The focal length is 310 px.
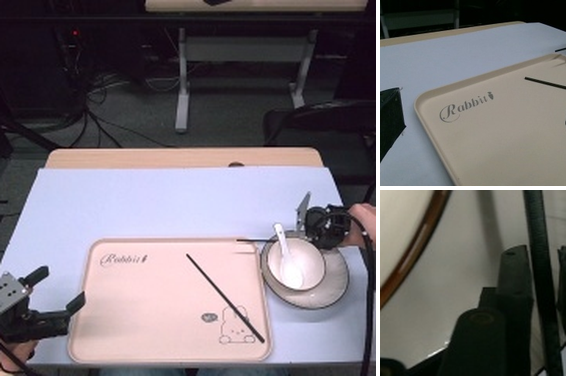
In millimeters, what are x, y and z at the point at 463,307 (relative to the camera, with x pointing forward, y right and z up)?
(124, -3, -10)

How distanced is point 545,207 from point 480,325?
0.187ft

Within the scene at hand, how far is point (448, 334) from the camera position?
12.7 cm

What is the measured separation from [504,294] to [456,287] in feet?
0.17

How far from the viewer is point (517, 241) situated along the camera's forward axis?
0.12m

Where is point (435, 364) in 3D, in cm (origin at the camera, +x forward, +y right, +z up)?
(6.8, -0.8, -1.7)

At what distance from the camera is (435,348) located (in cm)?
12.8

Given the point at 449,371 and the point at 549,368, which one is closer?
the point at 449,371

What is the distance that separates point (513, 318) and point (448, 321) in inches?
2.21

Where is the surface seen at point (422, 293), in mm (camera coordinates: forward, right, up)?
(122, -19, -4)

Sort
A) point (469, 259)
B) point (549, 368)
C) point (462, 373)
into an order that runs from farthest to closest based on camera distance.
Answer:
point (469, 259)
point (549, 368)
point (462, 373)

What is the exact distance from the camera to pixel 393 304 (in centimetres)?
12.3

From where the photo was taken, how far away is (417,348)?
0.13 m

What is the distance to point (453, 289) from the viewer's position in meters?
0.12

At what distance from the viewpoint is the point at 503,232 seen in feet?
0.37

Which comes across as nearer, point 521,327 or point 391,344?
point 521,327

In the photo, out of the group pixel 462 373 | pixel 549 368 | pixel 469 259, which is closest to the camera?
pixel 462 373

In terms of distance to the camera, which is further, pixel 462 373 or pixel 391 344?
pixel 391 344

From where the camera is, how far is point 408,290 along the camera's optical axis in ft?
0.40

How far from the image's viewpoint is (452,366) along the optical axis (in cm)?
5.7

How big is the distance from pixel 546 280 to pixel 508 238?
3.6 centimetres

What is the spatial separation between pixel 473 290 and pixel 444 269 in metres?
0.01
